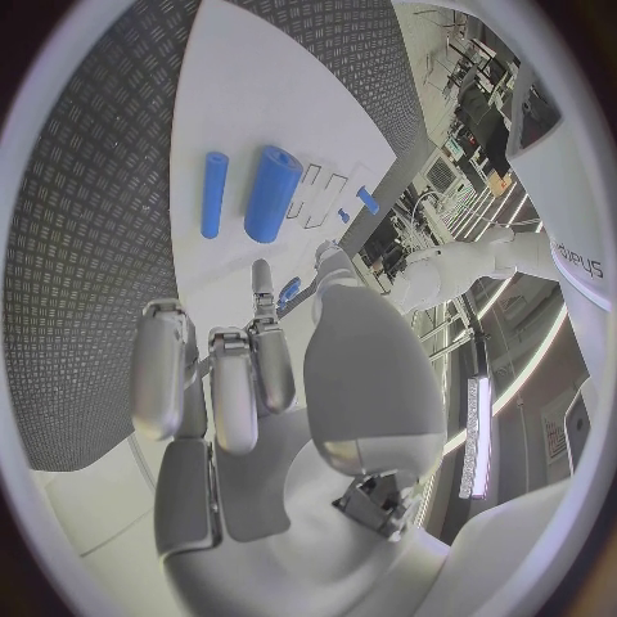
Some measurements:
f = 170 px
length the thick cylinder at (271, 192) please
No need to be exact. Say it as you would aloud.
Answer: Six centimetres.
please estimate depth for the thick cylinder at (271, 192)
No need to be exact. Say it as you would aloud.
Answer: Eleven centimetres.
